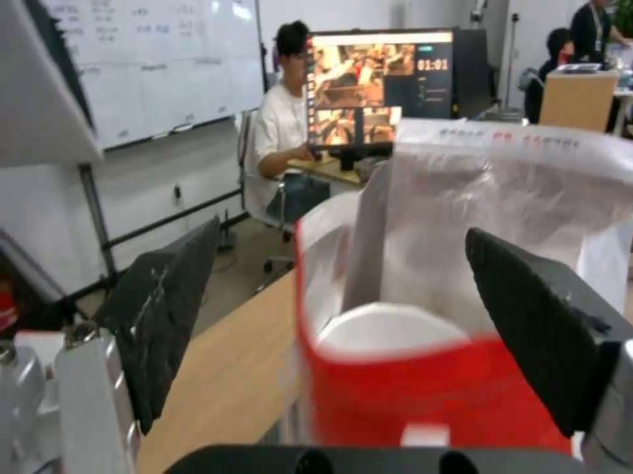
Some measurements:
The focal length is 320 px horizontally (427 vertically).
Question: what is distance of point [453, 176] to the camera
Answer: About 44 cm.

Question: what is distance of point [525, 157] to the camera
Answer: About 39 cm.

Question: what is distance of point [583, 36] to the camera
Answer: About 306 cm.

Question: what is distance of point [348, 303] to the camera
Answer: About 44 cm.

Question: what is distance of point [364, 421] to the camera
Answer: About 19 cm.

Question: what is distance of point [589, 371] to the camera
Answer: About 7 cm.

